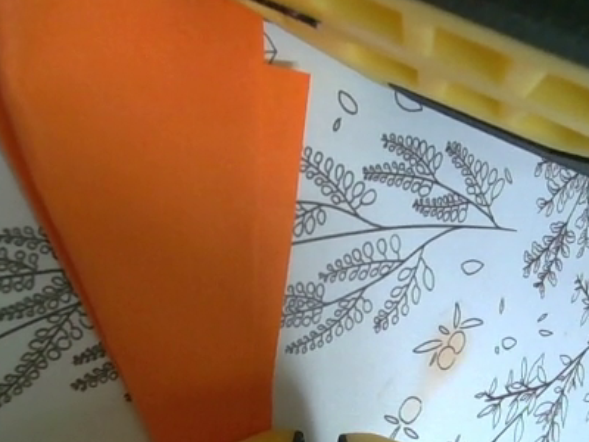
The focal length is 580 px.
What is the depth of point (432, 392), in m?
0.114
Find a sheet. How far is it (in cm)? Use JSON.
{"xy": [158, 187], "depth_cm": 7.4}
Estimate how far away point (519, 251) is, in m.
0.123
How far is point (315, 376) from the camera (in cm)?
9.6
